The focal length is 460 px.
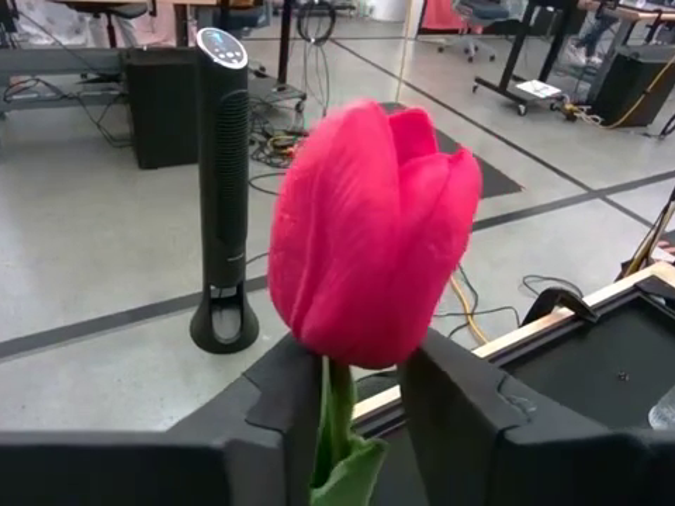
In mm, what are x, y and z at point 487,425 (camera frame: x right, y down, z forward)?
(20, 23, 62)

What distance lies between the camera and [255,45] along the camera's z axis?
12.394 feet

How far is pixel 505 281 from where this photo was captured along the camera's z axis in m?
2.091

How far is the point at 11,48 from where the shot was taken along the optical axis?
7.152 feet

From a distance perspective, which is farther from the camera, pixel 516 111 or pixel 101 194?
pixel 516 111

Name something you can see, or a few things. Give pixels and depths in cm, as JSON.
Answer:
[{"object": "bud", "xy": [374, 239], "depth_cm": 7.6}]

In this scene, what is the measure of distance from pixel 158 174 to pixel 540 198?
7.305 feet

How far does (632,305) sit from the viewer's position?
0.729 meters

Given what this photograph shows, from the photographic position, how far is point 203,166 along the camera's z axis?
4.024ft

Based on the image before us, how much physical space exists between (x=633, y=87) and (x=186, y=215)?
365.1 cm

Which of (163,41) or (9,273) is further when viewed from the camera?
(163,41)

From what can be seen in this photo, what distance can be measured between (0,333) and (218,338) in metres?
0.760

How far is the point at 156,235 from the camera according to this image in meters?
2.061

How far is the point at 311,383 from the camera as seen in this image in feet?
0.255

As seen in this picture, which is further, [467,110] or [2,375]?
[467,110]

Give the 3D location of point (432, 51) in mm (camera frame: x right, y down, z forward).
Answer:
(1066, -2276, 5185)

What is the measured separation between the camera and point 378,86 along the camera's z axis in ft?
13.205

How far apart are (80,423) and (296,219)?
5.008ft
